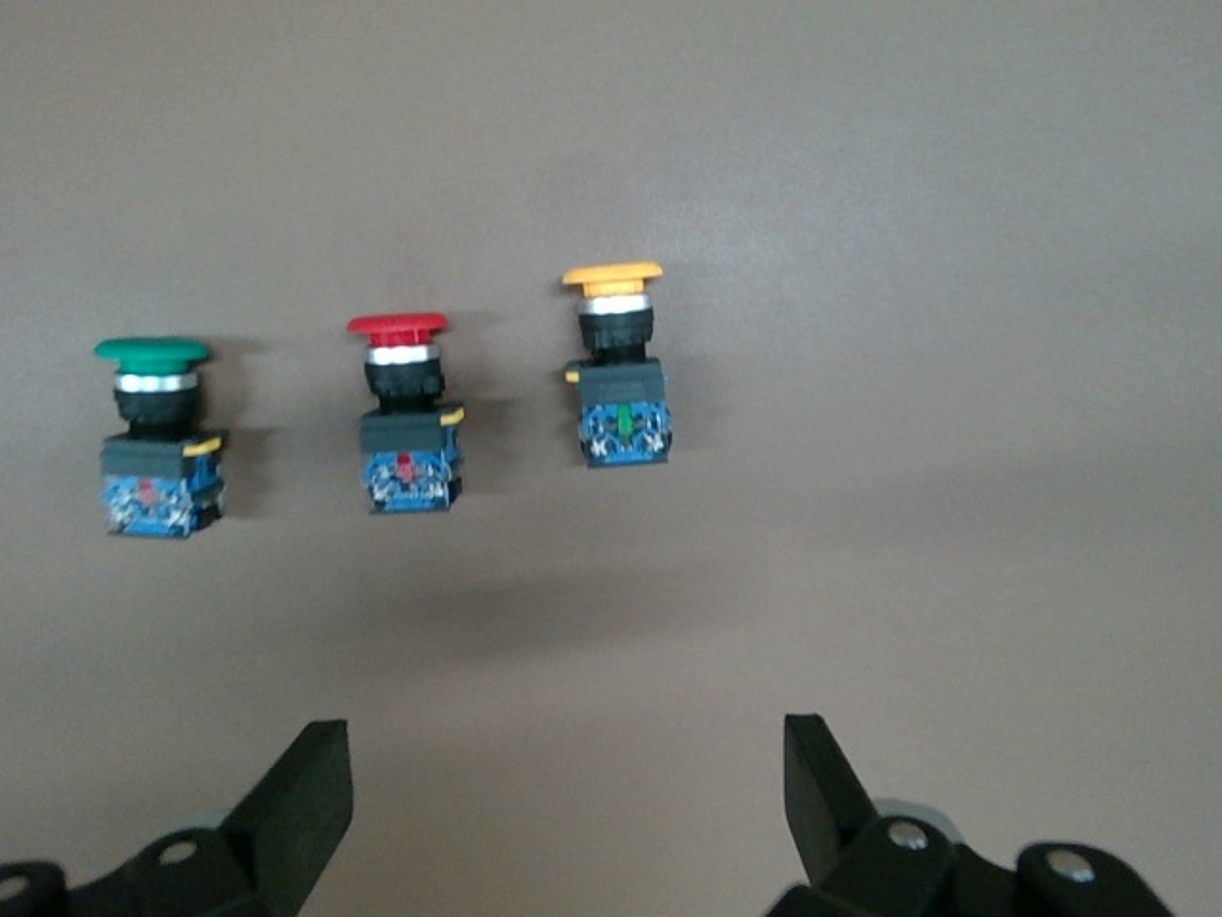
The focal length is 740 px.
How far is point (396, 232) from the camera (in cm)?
30.2
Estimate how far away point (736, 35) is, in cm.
28.9
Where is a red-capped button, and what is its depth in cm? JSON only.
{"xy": [405, 329], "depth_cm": 27.7}
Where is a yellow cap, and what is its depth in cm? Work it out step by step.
Position in the image: (604, 277)
Endpoints: (568, 284), (659, 275)
Apparent size = sqrt((659 - 568)^2 + (284 - 275)^2) = 91 px
Physical size: about 3.5 cm
Distance = focal length * physical size / apparent size = 740 * 3.5 / 91 = 28.5 cm
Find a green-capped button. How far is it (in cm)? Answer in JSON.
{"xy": [142, 354], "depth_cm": 27.7}
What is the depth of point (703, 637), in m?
0.333
